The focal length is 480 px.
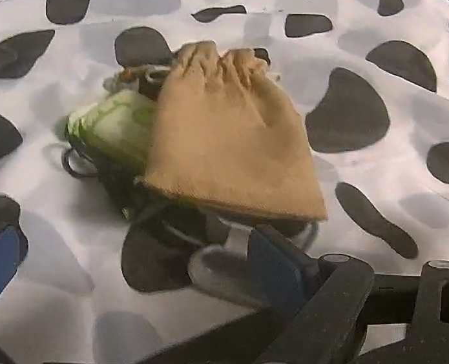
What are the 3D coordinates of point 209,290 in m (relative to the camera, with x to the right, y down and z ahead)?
(-0.007, 0.057, 0.249)

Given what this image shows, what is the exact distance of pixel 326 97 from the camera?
0.363 m

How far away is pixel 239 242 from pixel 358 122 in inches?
6.24

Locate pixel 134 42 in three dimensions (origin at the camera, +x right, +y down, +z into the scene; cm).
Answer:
(-7.0, -11.1, 36.4)

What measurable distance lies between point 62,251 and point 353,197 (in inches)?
7.17

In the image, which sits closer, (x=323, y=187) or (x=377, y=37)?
(x=323, y=187)

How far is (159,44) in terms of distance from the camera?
0.369 m

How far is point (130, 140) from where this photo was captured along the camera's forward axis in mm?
281

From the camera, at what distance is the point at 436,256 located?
281 millimetres

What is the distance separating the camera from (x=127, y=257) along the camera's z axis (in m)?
0.252

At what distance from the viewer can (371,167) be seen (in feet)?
1.070

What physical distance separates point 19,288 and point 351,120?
255mm

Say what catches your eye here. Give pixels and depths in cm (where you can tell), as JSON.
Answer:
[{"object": "tan drawstring pouch", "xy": [228, 137], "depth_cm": 26.4}, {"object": "cord", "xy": [221, 262]}]

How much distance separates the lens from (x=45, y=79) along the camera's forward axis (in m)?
0.324

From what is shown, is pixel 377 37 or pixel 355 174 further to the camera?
pixel 377 37

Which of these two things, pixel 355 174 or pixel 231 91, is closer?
pixel 231 91

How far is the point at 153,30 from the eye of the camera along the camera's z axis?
378 millimetres
